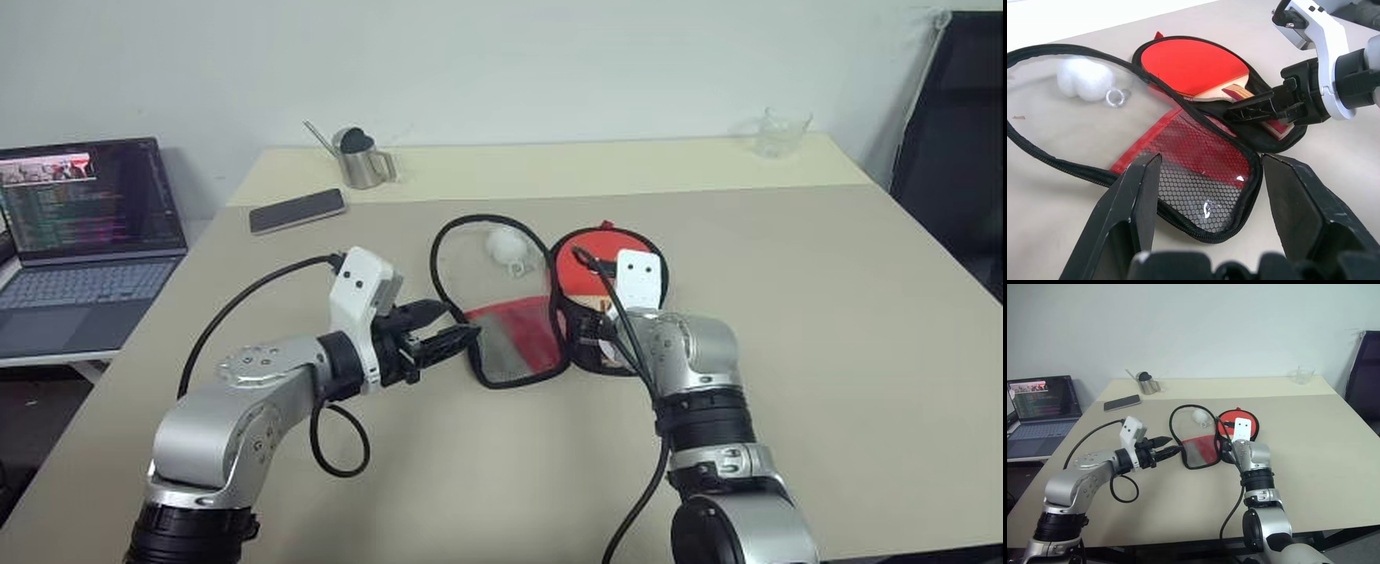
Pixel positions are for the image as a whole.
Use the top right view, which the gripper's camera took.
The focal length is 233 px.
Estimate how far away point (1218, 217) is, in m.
0.190
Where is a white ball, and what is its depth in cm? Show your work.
Location: (1083, 81)
Endpoints: (1084, 99), (1101, 64)
Apparent span = sqrt((1101 - 1084)^2 + (99 - 64)^2) = 39 px
Real span ≈ 4.7 cm
Depth = focal length * real span / apparent span = 233 * 4.7 / 39 = 28.1 cm
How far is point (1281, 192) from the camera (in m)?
0.085
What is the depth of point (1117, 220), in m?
0.061
